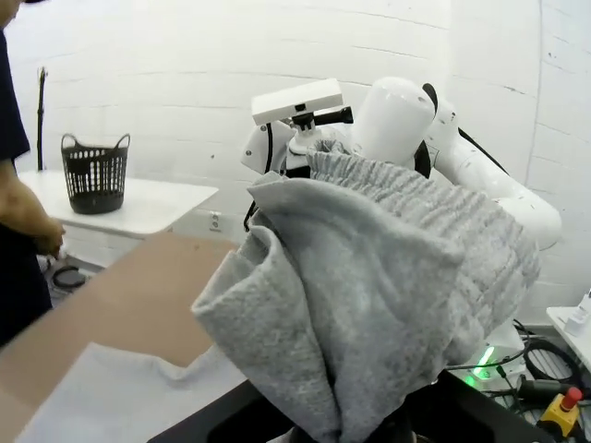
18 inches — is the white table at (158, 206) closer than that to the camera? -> no
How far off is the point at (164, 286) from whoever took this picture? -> around 23.5 inches
